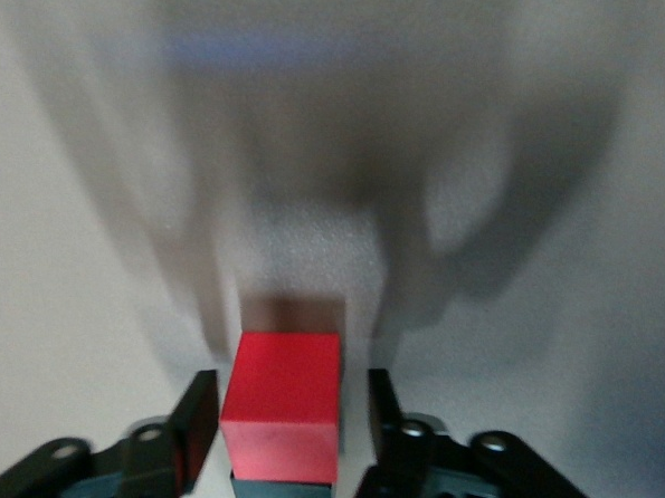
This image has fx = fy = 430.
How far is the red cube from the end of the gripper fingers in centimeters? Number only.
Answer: 3.8
